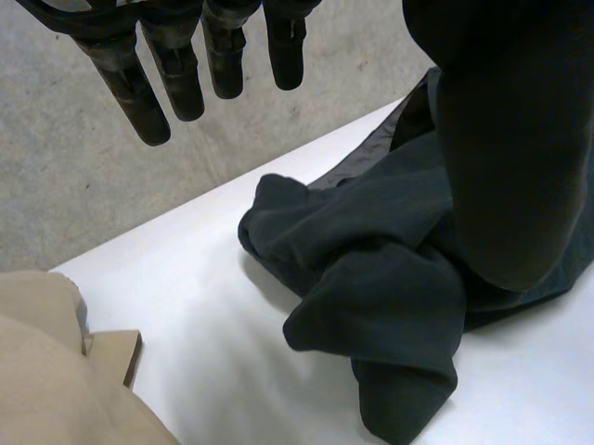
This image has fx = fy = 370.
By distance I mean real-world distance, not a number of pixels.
The distance separating the spot at pixel (298, 141) and the spot at pixel (333, 64) is roughly 189 millimetres.
The spot at pixel (105, 129) lies at roughly 610 millimetres from the camera.
Taking depth into account, the spot at pixel (133, 288) and the spot at pixel (166, 166) are 313 millimetres apart.
Straight-line distance, the spot at pixel (105, 129) to the spot at pixel (80, 424): 545 millimetres.
